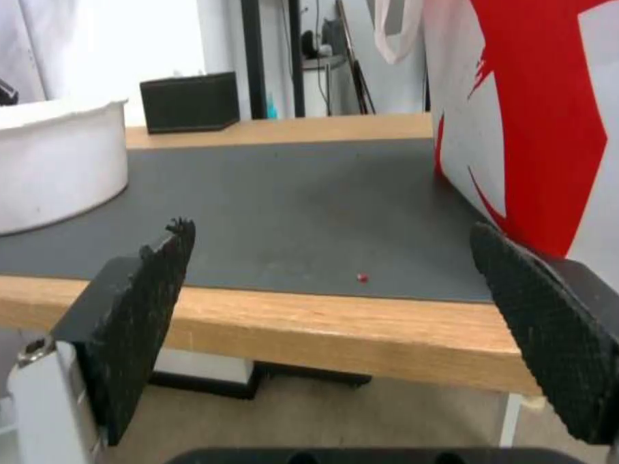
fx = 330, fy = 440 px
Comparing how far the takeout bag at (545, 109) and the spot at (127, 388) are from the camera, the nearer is the spot at (127, 388).
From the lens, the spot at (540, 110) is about 0.191 metres away.
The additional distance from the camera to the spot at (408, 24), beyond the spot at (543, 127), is 0.053 metres.
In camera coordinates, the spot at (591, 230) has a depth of 0.184 metres.
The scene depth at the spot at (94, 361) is 0.073 metres.
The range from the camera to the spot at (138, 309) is 0.089 metres.
